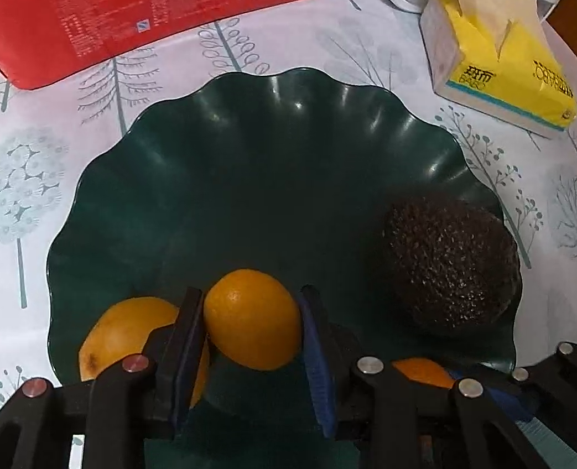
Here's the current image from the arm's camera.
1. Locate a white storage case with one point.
Not visible
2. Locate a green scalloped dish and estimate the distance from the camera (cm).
(250, 150), 18.0 centimetres
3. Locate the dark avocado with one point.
(452, 264)
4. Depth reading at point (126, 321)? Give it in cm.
10.7
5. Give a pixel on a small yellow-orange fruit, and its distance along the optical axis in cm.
(253, 319), 10.2 centimetres
